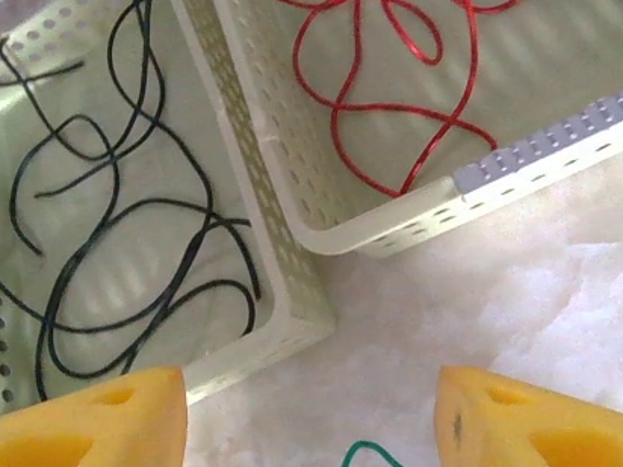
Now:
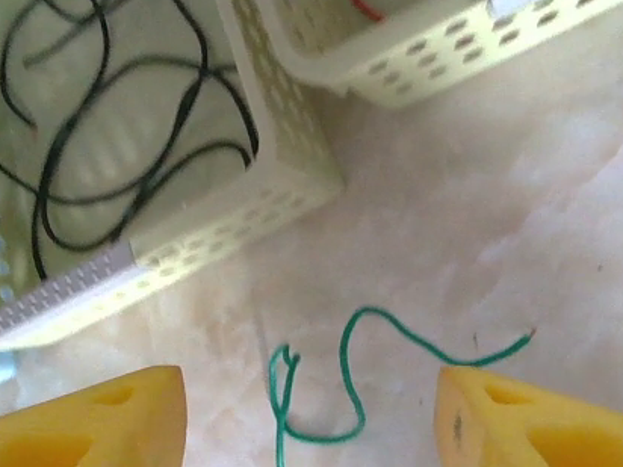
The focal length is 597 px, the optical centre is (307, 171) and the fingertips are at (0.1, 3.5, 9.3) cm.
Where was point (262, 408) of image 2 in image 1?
out of view
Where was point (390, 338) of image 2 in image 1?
out of view
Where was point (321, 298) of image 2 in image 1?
[315, 428]
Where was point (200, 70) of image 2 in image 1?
[206, 213]
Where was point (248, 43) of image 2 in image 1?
[259, 205]
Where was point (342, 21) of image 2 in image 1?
[335, 180]
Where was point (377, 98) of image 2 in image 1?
[367, 251]
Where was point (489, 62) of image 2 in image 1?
[461, 222]
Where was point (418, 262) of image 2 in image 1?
[403, 396]
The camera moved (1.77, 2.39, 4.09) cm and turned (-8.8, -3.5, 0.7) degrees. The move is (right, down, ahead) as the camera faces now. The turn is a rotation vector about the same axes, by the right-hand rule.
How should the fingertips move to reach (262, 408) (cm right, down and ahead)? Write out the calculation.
Same point in image 1: out of view, so can't triangulate
Depth by eye ~ 26.3 cm
Right of the camera = (x - centre x) * depth / focal length = (262 - 307) * 26.3 / 597 = -2.0 cm
Down from the camera = (y - centre y) * depth / focal length = (408 - 171) * 26.3 / 597 = 10.4 cm
Offset = (right, down, depth) - fingertips = (-2.0, 10.4, 26.3) - (0.1, 3.5, 9.3) = (-2.1, 6.9, 17.0) cm
Between the fingers? no
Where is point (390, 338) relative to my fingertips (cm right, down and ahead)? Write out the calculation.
Same point in image 1: out of view, so can't triangulate
Depth by eye ~ 24.4 cm
Right of the camera = (x - centre x) * depth / focal length = (390 - 307) * 24.4 / 597 = 3.4 cm
Down from the camera = (y - centre y) * depth / focal length = (338 - 171) * 24.4 / 597 = 6.8 cm
Offset = (right, down, depth) - fingertips = (3.4, 6.8, 24.4) - (0.1, 3.5, 9.3) = (3.3, 3.3, 15.1) cm
Between the fingers? no
